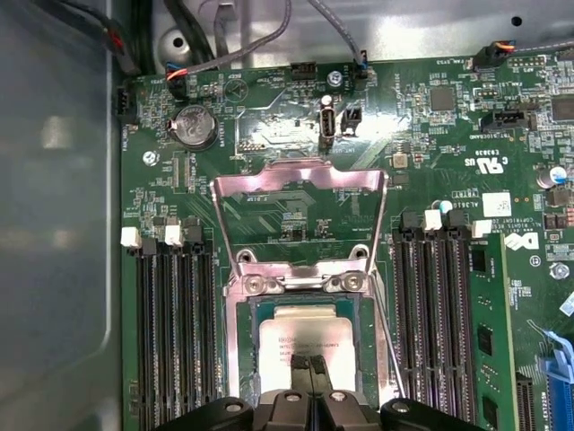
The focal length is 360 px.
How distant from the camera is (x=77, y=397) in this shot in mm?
145

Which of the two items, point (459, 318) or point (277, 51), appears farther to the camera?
point (277, 51)

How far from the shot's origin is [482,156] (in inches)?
6.74

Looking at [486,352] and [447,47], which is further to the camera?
[447,47]

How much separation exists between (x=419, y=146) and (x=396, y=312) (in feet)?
0.265

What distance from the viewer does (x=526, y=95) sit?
172mm

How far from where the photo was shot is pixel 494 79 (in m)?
0.174

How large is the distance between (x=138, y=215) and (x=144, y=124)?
47 millimetres

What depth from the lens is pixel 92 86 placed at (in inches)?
6.44

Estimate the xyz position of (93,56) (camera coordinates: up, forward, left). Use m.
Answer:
(0.077, 0.165, 0.091)

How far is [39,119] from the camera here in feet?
0.425

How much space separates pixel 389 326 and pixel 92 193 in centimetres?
15.0

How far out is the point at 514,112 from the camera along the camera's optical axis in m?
0.161

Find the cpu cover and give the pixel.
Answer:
(300, 176)

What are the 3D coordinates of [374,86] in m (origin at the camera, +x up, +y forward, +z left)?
(0.066, 0.176, -0.043)

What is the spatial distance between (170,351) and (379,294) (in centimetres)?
10.3

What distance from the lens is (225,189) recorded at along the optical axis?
125mm

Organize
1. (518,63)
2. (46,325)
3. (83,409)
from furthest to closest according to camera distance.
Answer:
(518,63) > (83,409) > (46,325)
